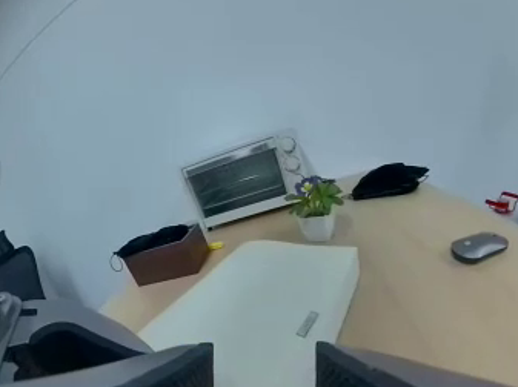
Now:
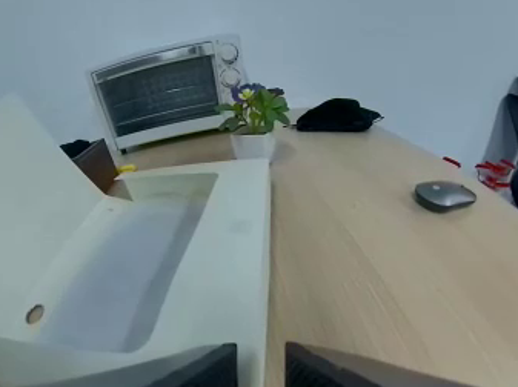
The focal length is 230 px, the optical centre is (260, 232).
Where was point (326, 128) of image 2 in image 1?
[378, 194]
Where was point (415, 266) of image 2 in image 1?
[445, 312]
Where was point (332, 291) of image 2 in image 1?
[378, 335]
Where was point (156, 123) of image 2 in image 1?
[235, 205]
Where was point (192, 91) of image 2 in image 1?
[263, 177]
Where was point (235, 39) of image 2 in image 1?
[292, 132]
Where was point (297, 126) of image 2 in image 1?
[353, 196]
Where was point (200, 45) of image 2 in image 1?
[265, 141]
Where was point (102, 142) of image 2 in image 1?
[197, 225]
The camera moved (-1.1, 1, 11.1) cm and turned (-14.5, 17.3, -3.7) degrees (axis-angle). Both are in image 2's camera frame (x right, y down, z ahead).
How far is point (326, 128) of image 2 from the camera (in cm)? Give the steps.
Same point in image 1: (378, 194)
Lens distortion: too large to triangulate
Depth ≈ 58.3 cm
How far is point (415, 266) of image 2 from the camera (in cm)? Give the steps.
Same point in image 1: (445, 312)
Lens distortion: too large to triangulate
Depth ≈ 20.5 cm
